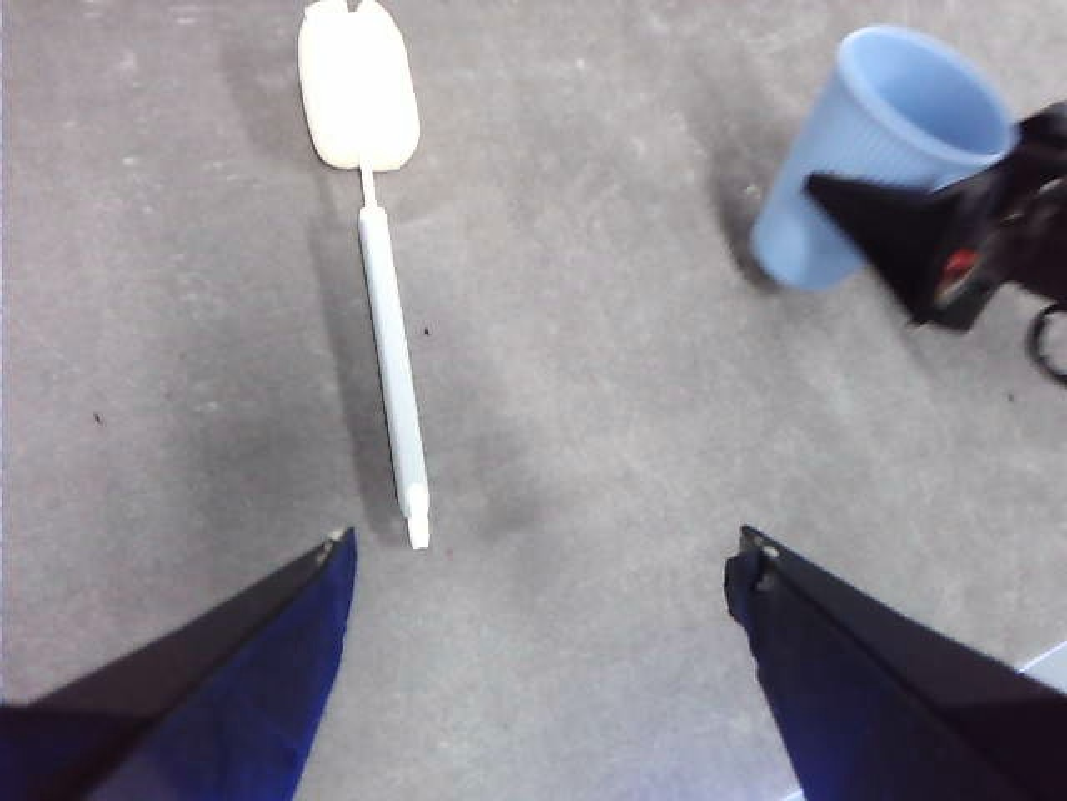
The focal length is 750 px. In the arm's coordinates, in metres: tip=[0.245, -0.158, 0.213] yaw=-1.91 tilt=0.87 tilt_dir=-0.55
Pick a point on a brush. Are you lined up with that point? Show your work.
Brush: pixel (387, 357)
Where the gripper would land if lowered straight down: (427, 696)
Gap right in the picture ~ -0.031 m
Gap up in the picture ~ 0.138 m
Picture right, in the arm's axes = (cos(yaw), sin(yaw)) = (cos(-1.91), sin(-1.91)) = (-0.333, -0.943)
Picture up, in the arm's axes = (-sin(yaw), cos(yaw)) = (0.943, -0.333)
Move = gap right * picture right + gap up * picture up = -0.031 * (-0.333, -0.943) + 0.138 * (0.943, -0.333) = (0.140, -0.017) m
Goal = tip + move = (0.245, -0.158) + (0.140, -0.017) = (0.385, -0.175) m
Length of the move = sqrt(0.140**2 + (-0.017)**2) = 0.141 m
Lined up (within 0.02 m)? 0.141 >= 0.02, so no
